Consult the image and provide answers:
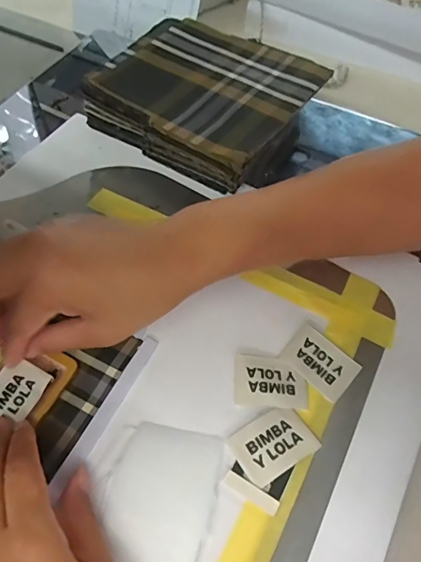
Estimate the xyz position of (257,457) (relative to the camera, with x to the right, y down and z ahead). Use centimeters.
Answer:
(2.9, 10.8, 26.7)

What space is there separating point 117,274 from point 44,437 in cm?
11.7

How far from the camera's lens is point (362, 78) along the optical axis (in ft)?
1.61

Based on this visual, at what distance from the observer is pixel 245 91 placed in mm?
384

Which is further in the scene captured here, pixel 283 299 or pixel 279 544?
pixel 283 299

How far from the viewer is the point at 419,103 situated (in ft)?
1.59

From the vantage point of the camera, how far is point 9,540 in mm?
198

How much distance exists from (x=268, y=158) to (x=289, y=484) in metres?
0.28

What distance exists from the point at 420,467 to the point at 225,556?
14.0 centimetres

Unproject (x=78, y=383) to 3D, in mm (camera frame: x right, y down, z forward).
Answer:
(-89, 69, 296)

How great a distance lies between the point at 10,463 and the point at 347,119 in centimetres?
41.1

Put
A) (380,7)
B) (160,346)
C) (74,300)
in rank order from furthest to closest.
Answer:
(380,7), (160,346), (74,300)

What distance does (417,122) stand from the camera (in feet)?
1.62

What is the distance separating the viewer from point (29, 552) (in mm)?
195

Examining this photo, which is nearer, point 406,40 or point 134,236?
point 134,236

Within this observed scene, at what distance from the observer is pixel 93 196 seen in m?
0.39

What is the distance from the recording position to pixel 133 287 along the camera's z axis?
257 mm

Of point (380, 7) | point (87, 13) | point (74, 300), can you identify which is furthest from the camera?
point (87, 13)

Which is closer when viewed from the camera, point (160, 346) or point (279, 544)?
point (279, 544)

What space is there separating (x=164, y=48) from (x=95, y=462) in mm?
367

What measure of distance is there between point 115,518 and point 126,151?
311mm

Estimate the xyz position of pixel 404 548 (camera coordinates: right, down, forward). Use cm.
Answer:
(11.6, 16.0, 26.2)

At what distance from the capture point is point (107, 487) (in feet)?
0.84
